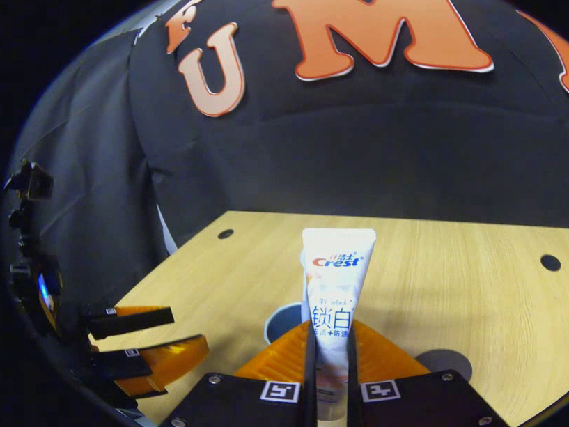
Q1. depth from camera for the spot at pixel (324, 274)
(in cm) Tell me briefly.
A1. The distance from the camera to the spot at pixel (324, 274) is 13.0 cm.

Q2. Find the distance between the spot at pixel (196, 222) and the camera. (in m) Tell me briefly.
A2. From where the picture was taken, the spot at pixel (196, 222) is about 1.048 m away.

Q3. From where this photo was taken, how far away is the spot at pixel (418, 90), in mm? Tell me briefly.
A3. Seen from the camera, the spot at pixel (418, 90) lies at a depth of 323 mm.

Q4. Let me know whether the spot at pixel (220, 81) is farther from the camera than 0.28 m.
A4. yes

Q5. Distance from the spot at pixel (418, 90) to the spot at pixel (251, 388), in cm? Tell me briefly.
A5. Straight-line distance, the spot at pixel (251, 388) to the spot at pixel (418, 90): 52.3 cm.

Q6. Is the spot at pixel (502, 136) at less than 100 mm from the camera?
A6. no

